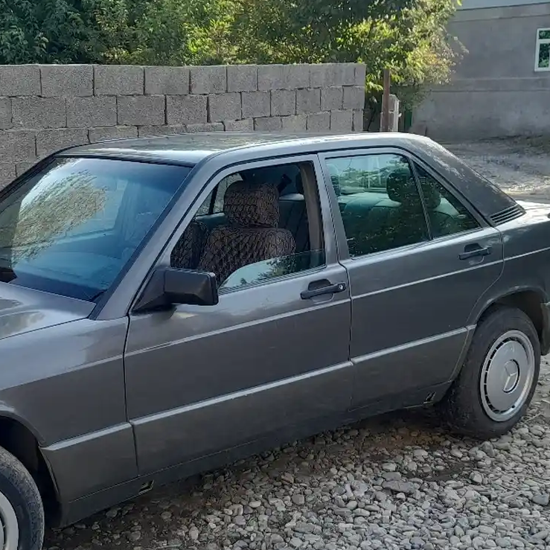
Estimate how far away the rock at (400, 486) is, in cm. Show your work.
Opposite edges: (382, 483), (417, 489)
Physical span: about 16.4 cm
Span in the image = sqrt((417 - 382)^2 + (489 - 483)^2) = 36 px
Focal length: about 940 px
Distance = focal length * physical span / span in the image = 940 * 16.4 / 36 = 428.2 cm
